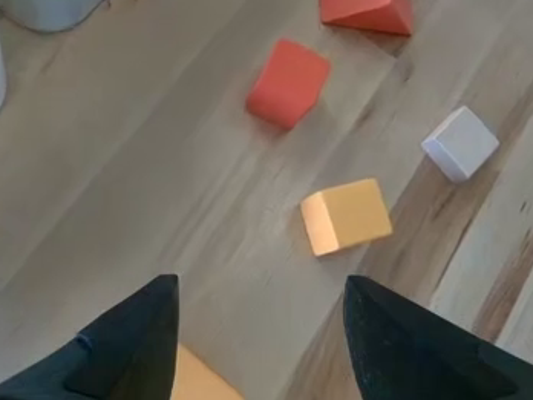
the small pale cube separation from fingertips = 21.3 centimeters
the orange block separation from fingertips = 12.9 centimeters
